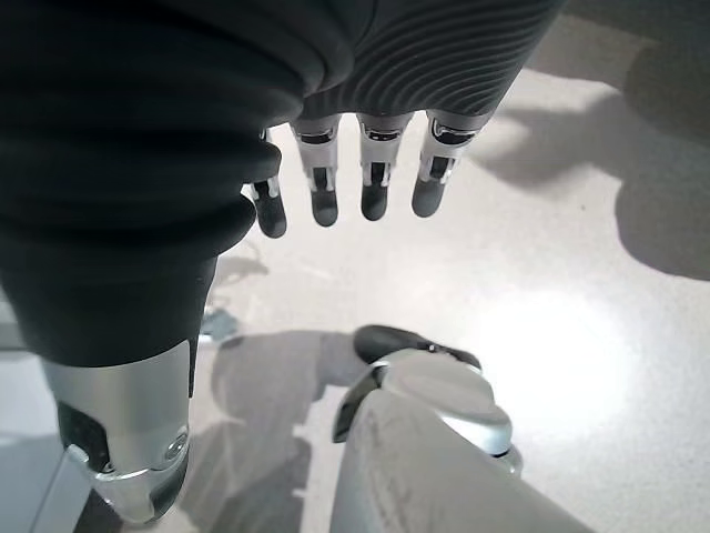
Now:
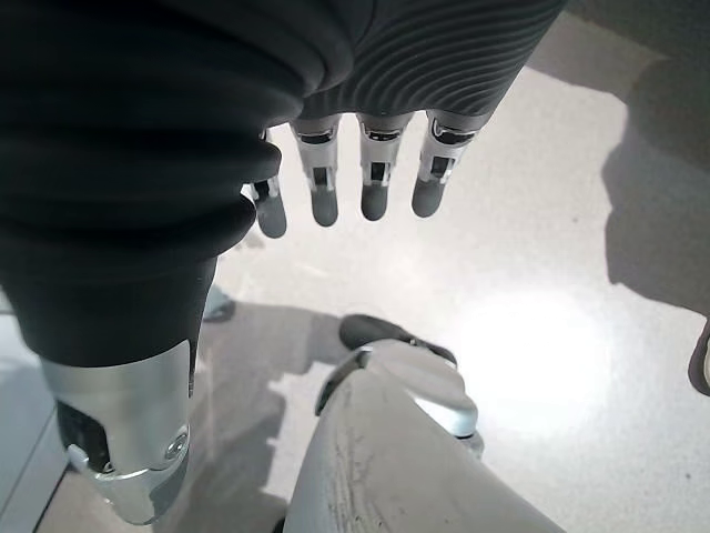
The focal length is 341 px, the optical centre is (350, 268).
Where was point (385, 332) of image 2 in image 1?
[401, 341]
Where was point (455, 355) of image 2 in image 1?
[478, 358]
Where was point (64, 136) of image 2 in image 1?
on the gripper
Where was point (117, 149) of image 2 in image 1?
on the gripper
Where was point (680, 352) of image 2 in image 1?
out of view
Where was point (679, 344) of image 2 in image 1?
out of view
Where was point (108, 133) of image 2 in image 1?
on the gripper
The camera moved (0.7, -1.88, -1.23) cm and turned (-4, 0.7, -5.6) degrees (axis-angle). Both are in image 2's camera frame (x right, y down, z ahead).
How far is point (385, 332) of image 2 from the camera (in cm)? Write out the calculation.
In image 1: (401, 341)
Lens distortion: small
Corrected for the turn = (401, 341) rotated by (4, -0.7, 5.6) degrees = (390, 321)
Shift in y = 321 - 332 = -11 px
Pixels from centre = 321 - 268 = 53 px
Depth = (focal length · move down - pixels from centre · move ahead) / shift = (341 · (-1.88) - 53 · (-1.23)) / (-11) = (-641.08 - (-65.19)) / (-11) = -575.89 / (-11) = 52.4 cm
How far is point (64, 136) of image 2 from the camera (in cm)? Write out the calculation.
In image 1: it moves with the camera, so can't triangulate
Depth by eye ≈ 3.5 cm
